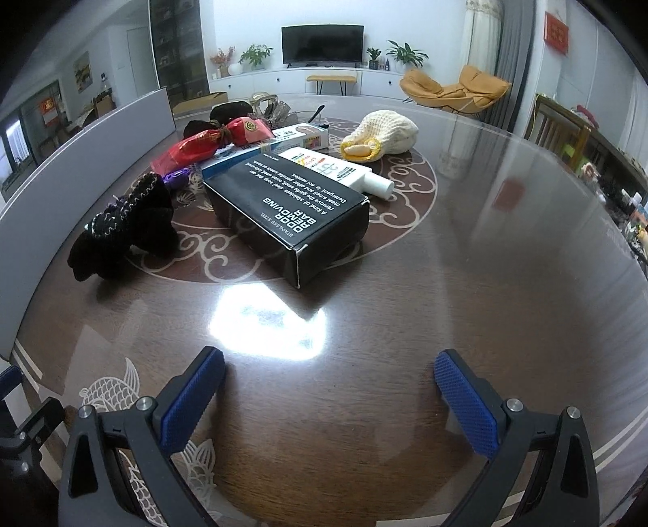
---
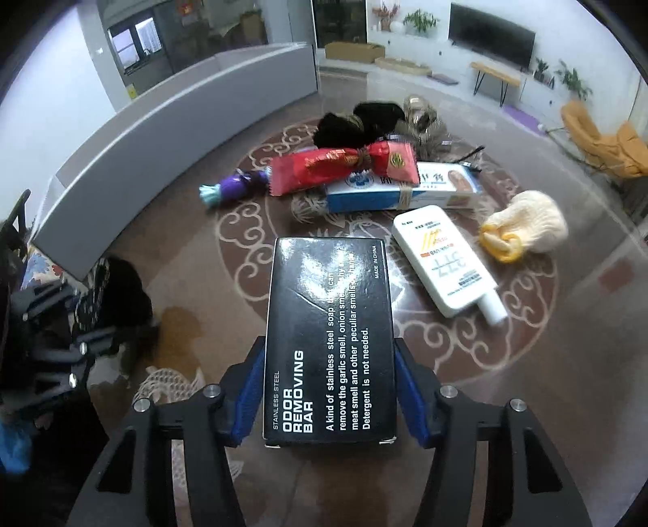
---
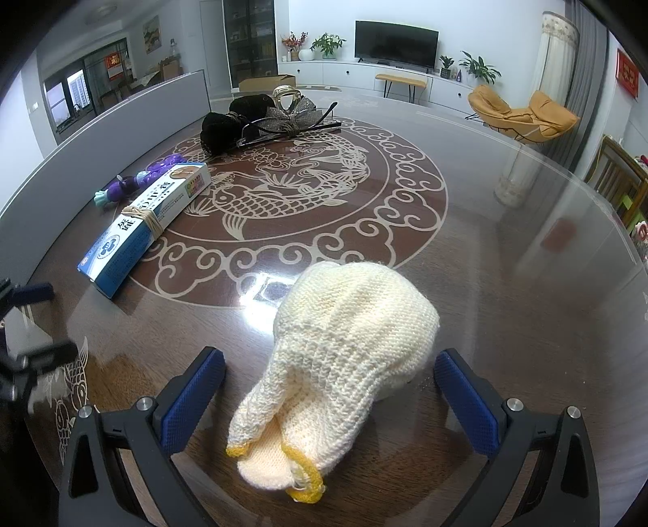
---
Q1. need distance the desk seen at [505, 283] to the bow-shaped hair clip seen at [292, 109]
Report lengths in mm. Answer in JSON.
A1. {"estimate_mm": 295}

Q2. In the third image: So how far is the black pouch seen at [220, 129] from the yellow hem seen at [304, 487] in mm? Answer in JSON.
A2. {"estimate_mm": 300}

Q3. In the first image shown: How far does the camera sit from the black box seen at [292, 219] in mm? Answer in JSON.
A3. {"estimate_mm": 121}

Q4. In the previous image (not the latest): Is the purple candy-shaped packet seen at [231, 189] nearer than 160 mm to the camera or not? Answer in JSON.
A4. {"estimate": false}

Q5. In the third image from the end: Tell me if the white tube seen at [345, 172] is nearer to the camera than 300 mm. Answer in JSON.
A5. {"estimate": true}

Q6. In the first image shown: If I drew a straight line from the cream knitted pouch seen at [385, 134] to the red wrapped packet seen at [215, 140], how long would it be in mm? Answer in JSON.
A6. {"estimate_mm": 159}

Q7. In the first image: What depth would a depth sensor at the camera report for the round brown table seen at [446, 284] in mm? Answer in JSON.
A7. {"estimate_mm": 138}

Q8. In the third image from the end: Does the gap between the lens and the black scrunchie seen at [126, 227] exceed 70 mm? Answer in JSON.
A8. {"estimate": true}

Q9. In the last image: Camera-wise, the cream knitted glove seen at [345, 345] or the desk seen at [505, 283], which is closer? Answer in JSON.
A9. {"estimate": "cream knitted glove"}

